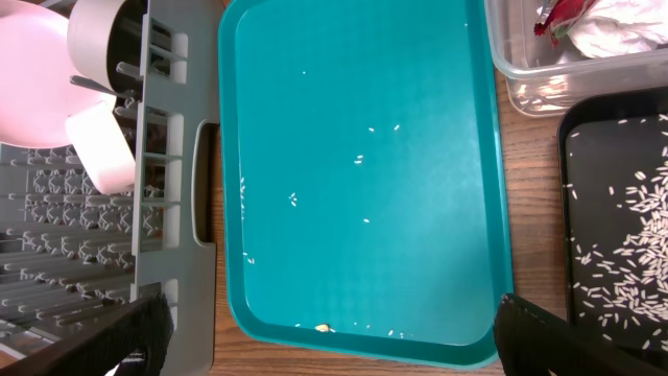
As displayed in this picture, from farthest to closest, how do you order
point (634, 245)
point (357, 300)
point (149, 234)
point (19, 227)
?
point (19, 227), point (149, 234), point (357, 300), point (634, 245)

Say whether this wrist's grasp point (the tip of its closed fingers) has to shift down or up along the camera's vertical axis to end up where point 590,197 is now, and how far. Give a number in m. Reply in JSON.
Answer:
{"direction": "up", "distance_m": 0.026}

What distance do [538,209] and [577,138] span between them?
62mm

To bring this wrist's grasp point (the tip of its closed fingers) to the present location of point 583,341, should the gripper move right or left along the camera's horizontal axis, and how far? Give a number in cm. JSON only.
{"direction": "right", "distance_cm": 5.0}

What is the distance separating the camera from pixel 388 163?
329 millimetres

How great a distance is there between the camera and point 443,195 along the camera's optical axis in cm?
30.5

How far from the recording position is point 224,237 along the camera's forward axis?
40.8 cm

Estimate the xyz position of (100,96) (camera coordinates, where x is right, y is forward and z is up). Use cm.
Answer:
(-32.9, 48.0, 12.9)

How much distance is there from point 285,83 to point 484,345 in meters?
0.329

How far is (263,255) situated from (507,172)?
269mm

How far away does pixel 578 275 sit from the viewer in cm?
25.5

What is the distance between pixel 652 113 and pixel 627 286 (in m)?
0.126

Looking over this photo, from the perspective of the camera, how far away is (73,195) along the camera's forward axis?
0.535m

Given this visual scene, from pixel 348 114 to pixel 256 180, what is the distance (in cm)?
13.7

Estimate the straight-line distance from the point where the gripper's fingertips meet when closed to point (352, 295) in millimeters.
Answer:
258

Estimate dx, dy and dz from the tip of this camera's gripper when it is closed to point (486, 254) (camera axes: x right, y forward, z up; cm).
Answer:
(13.2, 19.1, -2.2)

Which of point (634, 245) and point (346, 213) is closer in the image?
point (634, 245)

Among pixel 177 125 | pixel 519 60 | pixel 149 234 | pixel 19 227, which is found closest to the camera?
pixel 519 60

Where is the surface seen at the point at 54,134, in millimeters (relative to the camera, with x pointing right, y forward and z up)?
(-372, 451, 71)

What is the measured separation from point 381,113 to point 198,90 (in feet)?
0.750

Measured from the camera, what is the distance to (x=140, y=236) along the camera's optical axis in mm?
350

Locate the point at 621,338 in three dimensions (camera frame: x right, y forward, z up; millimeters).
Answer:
(209, 241, -109)

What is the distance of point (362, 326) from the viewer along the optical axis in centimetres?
33.4

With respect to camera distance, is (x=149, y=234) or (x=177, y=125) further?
(x=177, y=125)

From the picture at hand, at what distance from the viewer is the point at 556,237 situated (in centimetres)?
26.6

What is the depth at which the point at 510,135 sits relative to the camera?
0.935ft

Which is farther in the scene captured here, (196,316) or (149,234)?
(196,316)
